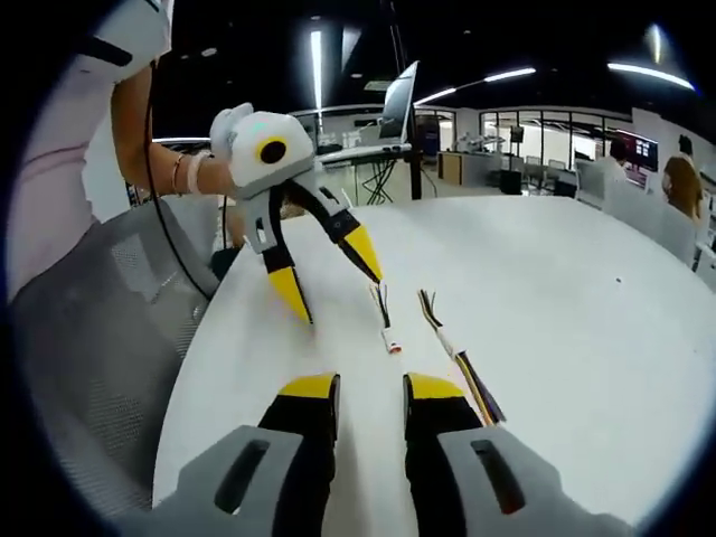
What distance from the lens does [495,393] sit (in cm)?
13.6

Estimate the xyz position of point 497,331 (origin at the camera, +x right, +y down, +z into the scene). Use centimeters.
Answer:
(12.0, 5.5, 18.7)

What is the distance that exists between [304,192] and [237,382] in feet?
0.60

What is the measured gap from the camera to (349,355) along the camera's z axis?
7.34 inches

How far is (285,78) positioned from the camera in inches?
128.77

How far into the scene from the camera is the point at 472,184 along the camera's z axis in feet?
14.40

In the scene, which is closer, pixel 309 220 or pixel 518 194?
pixel 309 220

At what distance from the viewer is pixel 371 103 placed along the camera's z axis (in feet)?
17.07

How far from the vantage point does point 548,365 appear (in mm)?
142

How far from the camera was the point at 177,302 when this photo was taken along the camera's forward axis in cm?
22.1

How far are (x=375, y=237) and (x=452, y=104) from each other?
6.91m

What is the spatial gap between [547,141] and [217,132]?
630.5cm

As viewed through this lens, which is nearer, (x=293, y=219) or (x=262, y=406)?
(x=262, y=406)

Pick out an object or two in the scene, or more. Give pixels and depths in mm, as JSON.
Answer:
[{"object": "white JST connector", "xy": [391, 341], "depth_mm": 193}]

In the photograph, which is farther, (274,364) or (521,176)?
(521,176)

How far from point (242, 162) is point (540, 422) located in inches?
11.83

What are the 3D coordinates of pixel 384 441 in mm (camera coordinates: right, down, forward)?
(11, 106, 119)

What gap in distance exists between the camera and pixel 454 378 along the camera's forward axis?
0.15 meters
